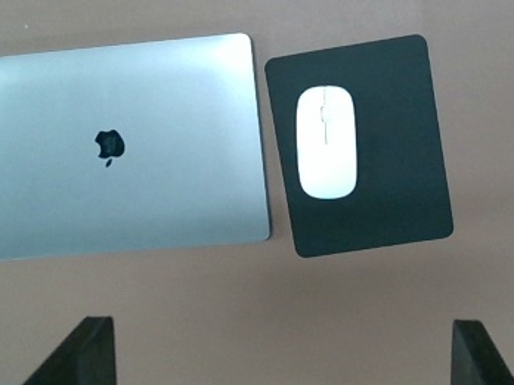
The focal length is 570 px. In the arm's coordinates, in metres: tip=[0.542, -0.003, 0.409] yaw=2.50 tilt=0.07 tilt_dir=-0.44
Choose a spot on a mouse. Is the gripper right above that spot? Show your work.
Mouse: pixel (327, 142)
Spot straight below the gripper: (338, 138)
Offset right in the picture ≈ -0.011 m
Offset up in the picture ≈ -0.004 m
Picture right, in the arm's axes = (cos(yaw), sin(yaw)) = (cos(2.50), sin(2.50)) = (-0.801, 0.598)
Picture up, in the arm's axes = (-sin(yaw), cos(yaw)) = (-0.598, -0.801)
Move = offset right · picture right + offset up · picture up = -0.011 · (-0.801, 0.598) + (-0.004) · (-0.598, -0.801) = (0.011, -0.003) m
Target = tip + move = (0.542, -0.003) + (0.011, -0.003) = (0.553, -0.006) m
Distance to move = √(0.011² + (-0.003)²) = 0.011 m
Lined up (within 0.02 m)? 0.011 < 0.02, so yes
